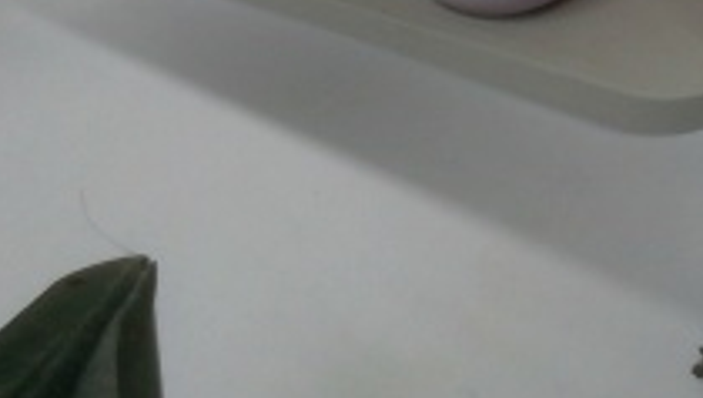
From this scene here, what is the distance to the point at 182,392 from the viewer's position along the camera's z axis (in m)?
0.17

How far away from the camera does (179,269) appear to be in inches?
7.72

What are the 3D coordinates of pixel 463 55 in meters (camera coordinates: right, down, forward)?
(0.036, -0.045, 0.234)

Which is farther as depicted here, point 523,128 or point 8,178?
point 8,178

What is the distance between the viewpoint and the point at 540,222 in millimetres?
186

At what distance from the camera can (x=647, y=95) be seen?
19.8 centimetres

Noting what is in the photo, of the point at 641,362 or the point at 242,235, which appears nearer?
the point at 641,362

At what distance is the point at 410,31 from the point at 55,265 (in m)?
0.13

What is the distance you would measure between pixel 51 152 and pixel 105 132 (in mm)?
19

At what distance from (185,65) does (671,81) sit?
0.540 feet

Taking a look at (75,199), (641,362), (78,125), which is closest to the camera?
(641,362)

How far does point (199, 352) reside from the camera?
17.5 centimetres

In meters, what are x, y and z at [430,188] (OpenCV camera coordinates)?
(0.022, -0.003, 0.202)

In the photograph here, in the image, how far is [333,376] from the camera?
0.16 meters

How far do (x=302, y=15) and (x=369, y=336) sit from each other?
0.15 m

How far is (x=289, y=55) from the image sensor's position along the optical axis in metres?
0.26

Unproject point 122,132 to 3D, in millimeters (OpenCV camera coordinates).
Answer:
(-76, -22, 246)

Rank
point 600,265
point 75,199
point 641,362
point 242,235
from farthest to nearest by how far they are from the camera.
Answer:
point 75,199 > point 242,235 > point 600,265 > point 641,362

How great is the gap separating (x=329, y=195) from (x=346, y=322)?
45 millimetres

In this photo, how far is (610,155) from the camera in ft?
0.65

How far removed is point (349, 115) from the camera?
23.2cm

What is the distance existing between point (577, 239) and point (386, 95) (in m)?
0.08

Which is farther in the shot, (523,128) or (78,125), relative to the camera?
(78,125)
